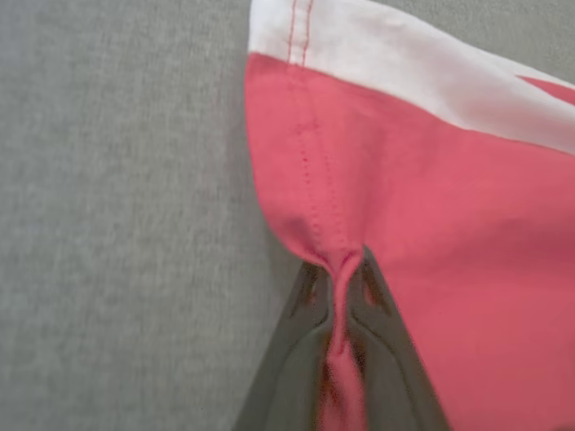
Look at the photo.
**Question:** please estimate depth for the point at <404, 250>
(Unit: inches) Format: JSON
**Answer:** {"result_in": 4.5}

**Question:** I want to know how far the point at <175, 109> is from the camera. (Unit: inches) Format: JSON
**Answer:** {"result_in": 5.0}

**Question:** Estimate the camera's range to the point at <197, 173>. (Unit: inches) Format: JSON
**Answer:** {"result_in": 4.7}

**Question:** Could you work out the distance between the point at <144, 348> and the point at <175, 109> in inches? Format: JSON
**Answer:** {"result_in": 2.7}

